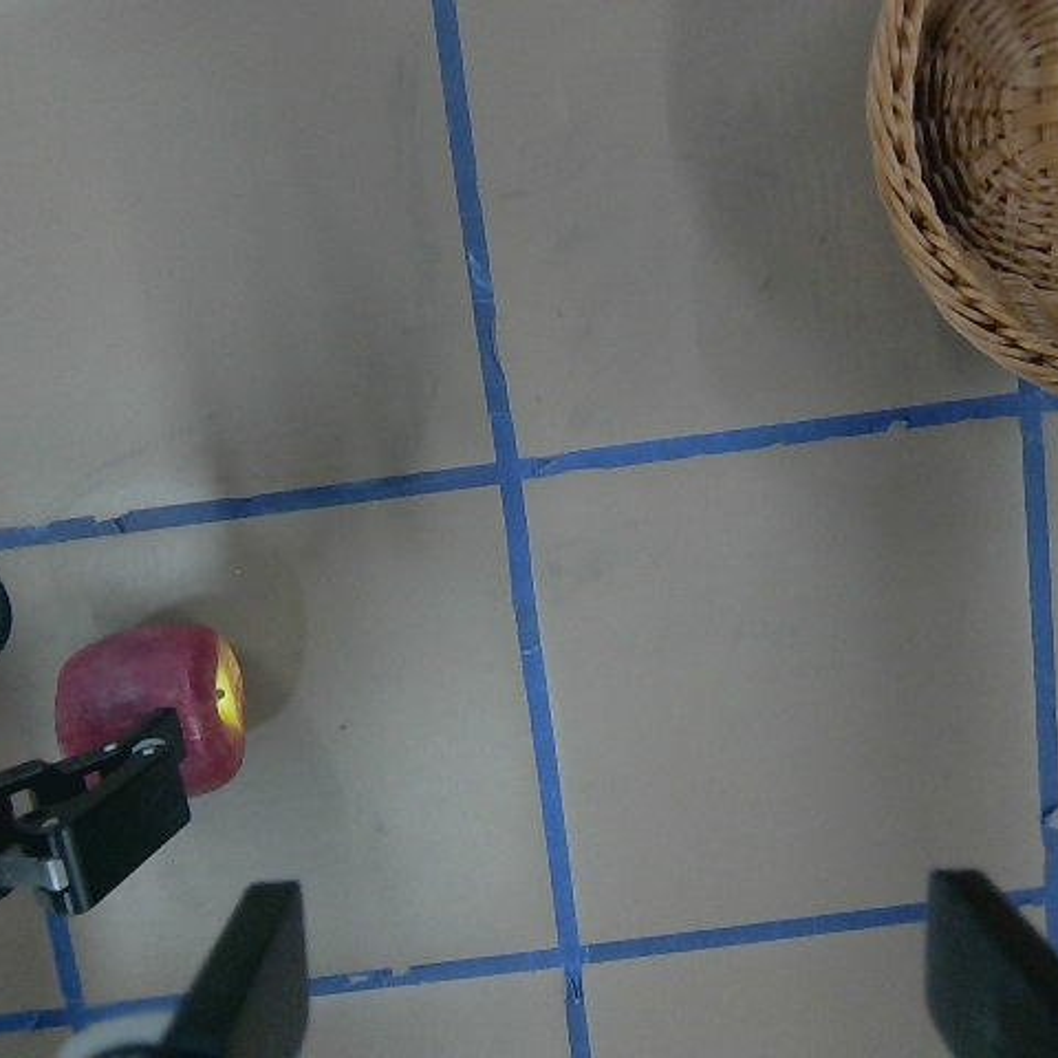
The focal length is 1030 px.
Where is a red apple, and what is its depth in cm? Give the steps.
Location: (135, 673)
Edge pixels: (56, 709), (243, 709)
Size in the image = 243 − 56 = 187 px
Physical size ≈ 7.4 cm
Distance = focal length × physical size ÷ size in the image = 1030 × 7.4 ÷ 187 = 40.8 cm
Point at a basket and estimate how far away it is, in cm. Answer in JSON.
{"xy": [1054, 137], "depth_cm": 42.7}
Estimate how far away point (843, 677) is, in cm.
47.6
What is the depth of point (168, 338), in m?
0.45
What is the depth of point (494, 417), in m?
0.46
